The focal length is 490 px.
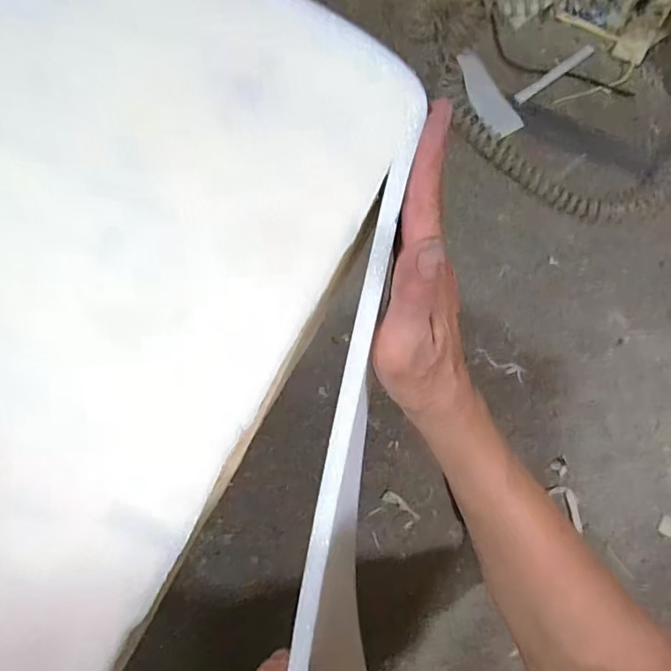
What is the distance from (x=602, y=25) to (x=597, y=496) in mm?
1031

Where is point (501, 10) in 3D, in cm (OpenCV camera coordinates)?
(37.5, -73.2, 111.0)

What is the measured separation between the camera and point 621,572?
0.977m

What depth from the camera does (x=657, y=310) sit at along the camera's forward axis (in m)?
1.040

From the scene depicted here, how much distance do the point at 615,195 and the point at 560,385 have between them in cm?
42.8

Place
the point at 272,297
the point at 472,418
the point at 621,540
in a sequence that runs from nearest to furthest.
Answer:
1. the point at 272,297
2. the point at 472,418
3. the point at 621,540

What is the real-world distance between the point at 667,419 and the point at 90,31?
3.829ft

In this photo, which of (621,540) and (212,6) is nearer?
(212,6)

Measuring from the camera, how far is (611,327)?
1.042 m

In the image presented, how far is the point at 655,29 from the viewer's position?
3.570 feet

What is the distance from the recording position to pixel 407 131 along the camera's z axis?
25.1cm

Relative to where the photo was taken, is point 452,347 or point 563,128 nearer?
point 452,347

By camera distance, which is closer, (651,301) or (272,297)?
(272,297)

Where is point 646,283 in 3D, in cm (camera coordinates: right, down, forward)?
(66.4, -11.0, 105.1)

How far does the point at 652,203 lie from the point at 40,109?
1.179 m

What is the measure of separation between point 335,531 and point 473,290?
0.875 meters

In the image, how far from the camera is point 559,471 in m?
1.008

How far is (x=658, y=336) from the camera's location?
103.4 cm

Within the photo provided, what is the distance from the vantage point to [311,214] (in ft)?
0.838

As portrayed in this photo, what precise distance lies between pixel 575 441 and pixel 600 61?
855mm

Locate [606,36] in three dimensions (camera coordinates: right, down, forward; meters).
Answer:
(0.607, -0.668, 1.103)

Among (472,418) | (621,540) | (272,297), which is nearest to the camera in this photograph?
(272,297)

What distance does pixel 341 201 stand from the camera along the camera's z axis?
255 millimetres
